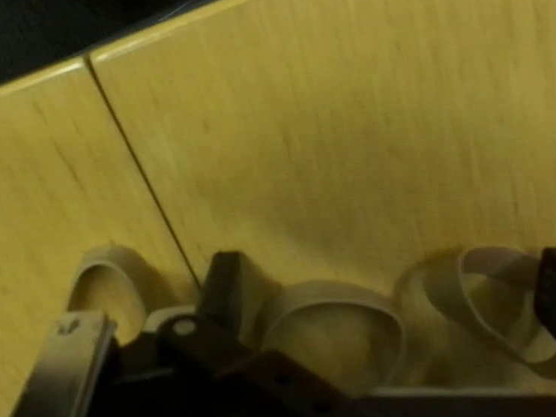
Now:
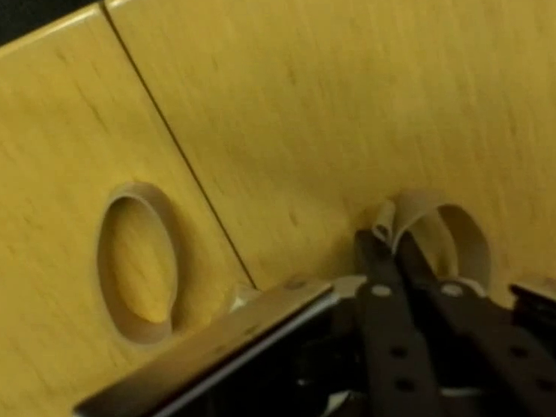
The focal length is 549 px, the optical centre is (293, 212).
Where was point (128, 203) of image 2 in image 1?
[102, 270]
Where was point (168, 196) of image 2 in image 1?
[147, 262]
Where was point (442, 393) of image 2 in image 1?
on the gripper
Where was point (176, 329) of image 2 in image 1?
hidden
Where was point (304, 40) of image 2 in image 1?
[302, 106]
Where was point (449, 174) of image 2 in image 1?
[447, 249]
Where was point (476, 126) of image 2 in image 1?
[477, 202]
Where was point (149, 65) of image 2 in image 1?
[134, 124]
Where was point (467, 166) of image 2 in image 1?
[466, 242]
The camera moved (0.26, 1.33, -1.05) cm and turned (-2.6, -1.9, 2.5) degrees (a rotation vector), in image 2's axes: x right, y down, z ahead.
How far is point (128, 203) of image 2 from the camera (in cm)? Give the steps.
In image 1: (102, 270)
Lens distortion: small
With the camera's turn undone = (102, 270) rotated by (2.6, 1.9, -2.5) degrees = (125, 252)
Parallax in y = 252 - 203 = 49 px
Pixels from centre = 252 - 212 = 40 px
Depth = (focal length × move down - pixels from centre × move ahead) / parallax = (549 × 1.33 - 40 × (-1.05)) / 49 = (730.17 - (-42)) / 49 = 772.17 / 49 = 15.8 cm
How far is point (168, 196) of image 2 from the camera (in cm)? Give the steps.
In image 1: (147, 262)
Lens distortion: small
With the camera's turn undone = (147, 262) rotated by (2.6, 1.9, -2.5) degrees = (169, 243)
Parallax in y = 243 - 196 = 47 px
Pixels from centre = 243 - 212 = 31 px
Depth = (focal length × move down - pixels from centre × move ahead) / parallax = (549 × 1.33 - 31 × (-1.05)) / 47 = (730.17 - (-32.55)) / 47 = 762.72 / 47 = 16.2 cm
